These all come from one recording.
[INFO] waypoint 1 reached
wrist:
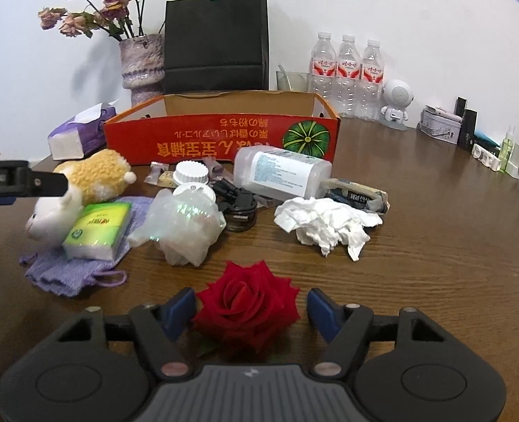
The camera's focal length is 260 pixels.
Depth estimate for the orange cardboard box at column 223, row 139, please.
About 321 millimetres
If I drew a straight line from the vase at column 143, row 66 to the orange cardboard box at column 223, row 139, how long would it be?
About 453 millimetres
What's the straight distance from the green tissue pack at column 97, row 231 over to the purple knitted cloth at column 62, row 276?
About 50 millimetres
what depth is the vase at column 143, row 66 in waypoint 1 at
About 556 millimetres
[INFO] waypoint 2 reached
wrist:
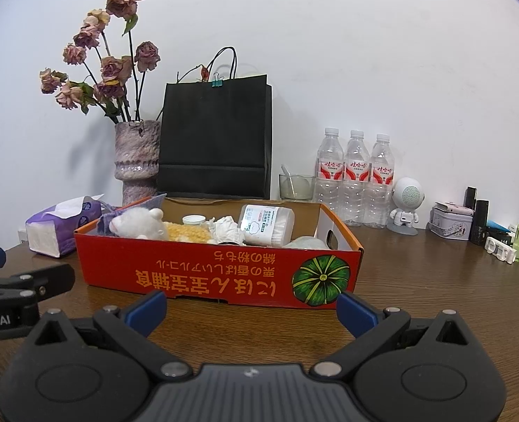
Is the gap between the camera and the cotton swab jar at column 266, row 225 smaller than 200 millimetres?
Nope
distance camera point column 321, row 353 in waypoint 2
About 192 millimetres
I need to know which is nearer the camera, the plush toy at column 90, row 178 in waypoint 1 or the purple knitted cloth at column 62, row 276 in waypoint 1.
The purple knitted cloth
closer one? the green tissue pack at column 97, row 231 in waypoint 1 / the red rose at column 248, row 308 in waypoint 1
The red rose
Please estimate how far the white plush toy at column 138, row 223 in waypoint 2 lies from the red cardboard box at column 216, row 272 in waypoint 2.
About 98 millimetres
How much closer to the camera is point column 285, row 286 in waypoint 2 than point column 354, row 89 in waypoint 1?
331 millimetres
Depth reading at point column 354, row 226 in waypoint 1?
About 199 millimetres
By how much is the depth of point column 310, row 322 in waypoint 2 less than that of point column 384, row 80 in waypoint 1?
345 millimetres
